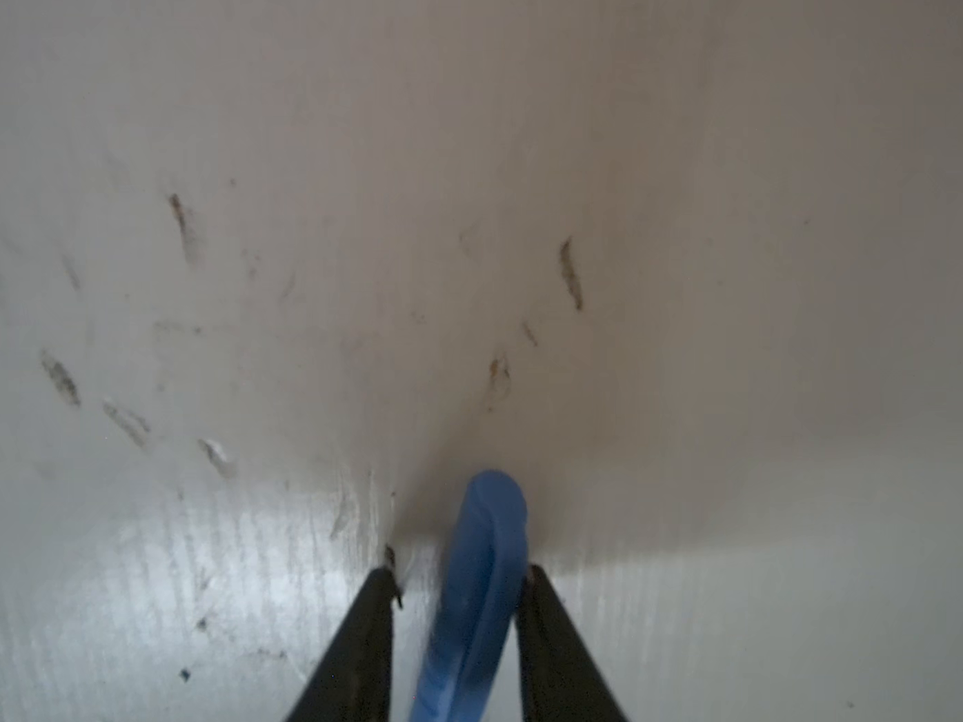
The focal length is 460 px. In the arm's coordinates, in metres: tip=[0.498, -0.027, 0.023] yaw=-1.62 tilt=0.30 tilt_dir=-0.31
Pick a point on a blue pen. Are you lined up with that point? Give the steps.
Blue pen: pixel (474, 609)
Spot straight below the gripper: (450, 594)
Offset right in the picture ~ 0.004 m
Offset up in the picture ~ 0.001 m
Picture right, in the arm's axes = (cos(yaw), sin(yaw)) = (cos(-1.62), sin(-1.62)) = (-0.049, -0.999)
Picture up, in the arm's axes = (-sin(yaw), cos(yaw)) = (0.999, -0.049)
Move = offset right * picture right + offset up * picture up = 0.004 * (-0.049, -0.999) + 0.001 * (0.999, -0.049) = (0.001, -0.004) m
Goal = tip + move = (0.498, -0.027) + (0.001, -0.004) = (0.499, -0.031) m
Distance to move = sqrt(0.001**2 + (-0.004)**2) = 0.004 m
Lined up (within 0.02 m)? 0.004 < 0.02, so yes
